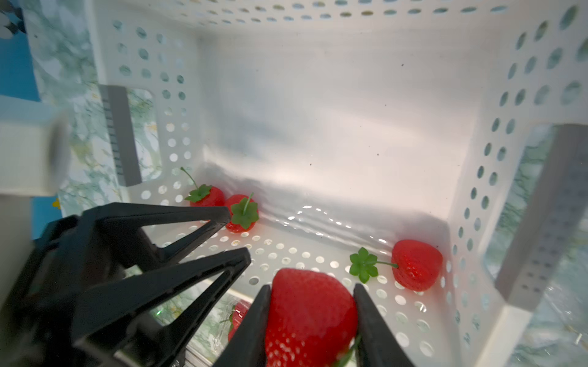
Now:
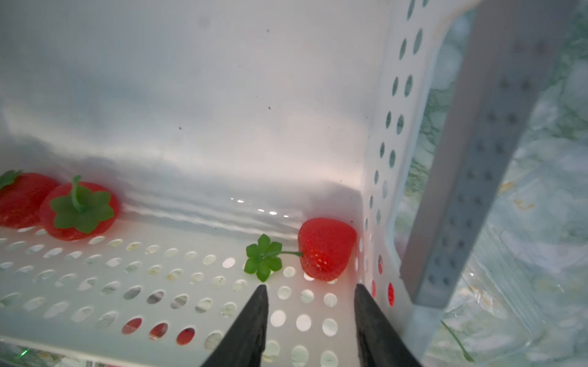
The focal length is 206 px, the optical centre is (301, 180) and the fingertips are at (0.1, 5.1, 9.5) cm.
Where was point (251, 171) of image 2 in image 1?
[357, 198]
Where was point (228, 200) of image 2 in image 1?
[335, 218]
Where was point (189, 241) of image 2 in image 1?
[303, 244]
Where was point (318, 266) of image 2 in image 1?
[413, 277]
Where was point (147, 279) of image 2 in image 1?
[283, 266]
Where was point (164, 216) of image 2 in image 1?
[285, 224]
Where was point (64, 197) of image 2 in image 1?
[238, 204]
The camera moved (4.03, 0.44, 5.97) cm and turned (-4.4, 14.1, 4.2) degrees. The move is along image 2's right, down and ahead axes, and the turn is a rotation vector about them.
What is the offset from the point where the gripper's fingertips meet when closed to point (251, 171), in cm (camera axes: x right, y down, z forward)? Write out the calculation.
Match in image 1: (357, 198)
Lens distortion: small
Corrected for the turn = (357, 198) rotated by (4.4, -14.1, -4.2) degrees = (305, 180)
Disparity in x = 305 - 251 = 54 px
Pixels from centre = 305 - 301 = 4 px
Depth = (focal length * move right - pixels from centre * move ahead) / disparity = (206 * 4.03 - 4 * 5.97) / 54 = (830.18 - 23.88) / 54 = 806.3 / 54 = 14.9 cm
Right of the camera = (x - centre x) * depth / focal length = (251 - 301) * 14.9 / 206 = -3.6 cm
Down from the camera = (y - centre y) * depth / focal length = (171 - 180) * 14.9 / 206 = -0.7 cm
From the fingertips = (right, down, depth) - fingertips = (-3.6, -0.7, 14.9) - (0.1, 5.1, 9.5) = (-3.7, -5.8, 5.4) cm
Would the fingertips close on that exact spot? no
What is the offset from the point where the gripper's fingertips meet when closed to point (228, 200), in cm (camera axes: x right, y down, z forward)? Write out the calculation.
Match in image 1: (335, 218)
Lens distortion: small
Corrected for the turn = (335, 218) rotated by (4.4, -14.1, -4.2) degrees = (286, 201)
Disparity in x = 286 - 228 = 58 px
Pixels from centre = 286 - 301 = -15 px
Depth = (focal length * move right - pixels from centre * move ahead) / disparity = (206 * 4.03 - (-15) * 5.97) / 58 = (830.18 - (-89.55)) / 58 = 919.73 / 58 = 15.9 cm
Right of the camera = (x - centre x) * depth / focal length = (228 - 301) * 15.9 / 206 = -5.6 cm
Down from the camera = (y - centre y) * depth / focal length = (200 - 180) * 15.9 / 206 = 1.5 cm
From the fingertips = (right, down, depth) - fingertips = (-5.6, 1.5, 15.9) - (0.1, 5.1, 9.5) = (-5.7, -3.6, 6.4) cm
Would the fingertips close on that exact spot? no
